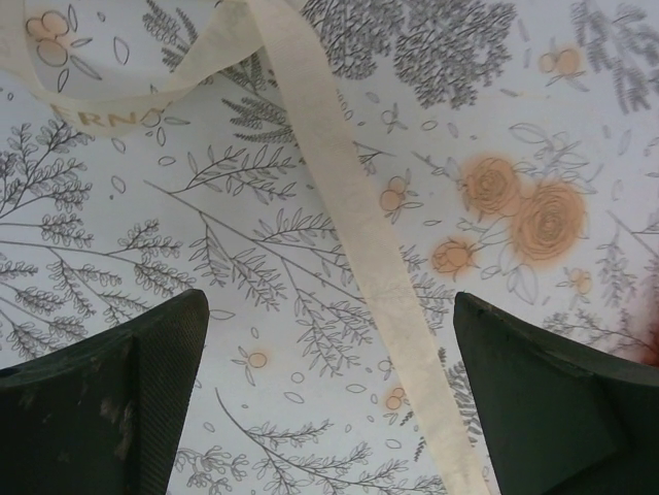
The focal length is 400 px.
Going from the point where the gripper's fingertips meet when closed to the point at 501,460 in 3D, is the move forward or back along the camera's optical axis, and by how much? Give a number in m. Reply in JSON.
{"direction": "back", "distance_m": 0.043}

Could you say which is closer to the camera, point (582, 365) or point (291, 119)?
point (582, 365)

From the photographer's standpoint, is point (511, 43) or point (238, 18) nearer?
point (238, 18)

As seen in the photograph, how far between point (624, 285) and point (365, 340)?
16.0 cm

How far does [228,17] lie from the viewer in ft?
0.502

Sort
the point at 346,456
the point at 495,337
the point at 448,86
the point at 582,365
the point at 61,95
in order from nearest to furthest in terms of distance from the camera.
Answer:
the point at 582,365 < the point at 495,337 < the point at 61,95 < the point at 448,86 < the point at 346,456

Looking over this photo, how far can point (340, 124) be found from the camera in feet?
0.567

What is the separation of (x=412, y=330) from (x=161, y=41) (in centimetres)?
17.0

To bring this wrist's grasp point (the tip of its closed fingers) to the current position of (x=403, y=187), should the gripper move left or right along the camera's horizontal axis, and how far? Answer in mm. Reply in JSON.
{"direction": "right", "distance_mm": 35}

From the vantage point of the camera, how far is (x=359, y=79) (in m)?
0.170

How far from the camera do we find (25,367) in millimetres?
80

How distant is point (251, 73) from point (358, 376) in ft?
0.495

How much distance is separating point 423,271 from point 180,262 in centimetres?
11.4

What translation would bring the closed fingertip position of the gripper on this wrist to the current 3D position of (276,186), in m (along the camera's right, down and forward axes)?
(-0.022, -0.045, 0.024)

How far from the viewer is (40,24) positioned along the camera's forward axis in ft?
0.462

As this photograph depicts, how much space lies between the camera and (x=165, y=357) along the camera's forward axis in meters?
0.113

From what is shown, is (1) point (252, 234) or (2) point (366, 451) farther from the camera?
(2) point (366, 451)

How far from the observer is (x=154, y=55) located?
0.495 ft

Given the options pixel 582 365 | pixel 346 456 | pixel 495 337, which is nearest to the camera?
pixel 582 365

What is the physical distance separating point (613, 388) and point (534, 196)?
0.160 m

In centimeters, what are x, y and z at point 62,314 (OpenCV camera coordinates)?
(-11.0, 2.7, 16.7)

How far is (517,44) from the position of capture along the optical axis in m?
0.182

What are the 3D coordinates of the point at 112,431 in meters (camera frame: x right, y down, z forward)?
(-0.046, 0.039, 0.086)

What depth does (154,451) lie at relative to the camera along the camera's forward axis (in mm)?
106

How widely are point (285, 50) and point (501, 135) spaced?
10.8 centimetres

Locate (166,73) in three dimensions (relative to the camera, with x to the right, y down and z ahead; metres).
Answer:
(-0.061, -0.067, 0.153)

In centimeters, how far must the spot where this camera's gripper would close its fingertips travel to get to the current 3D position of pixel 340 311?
4.8
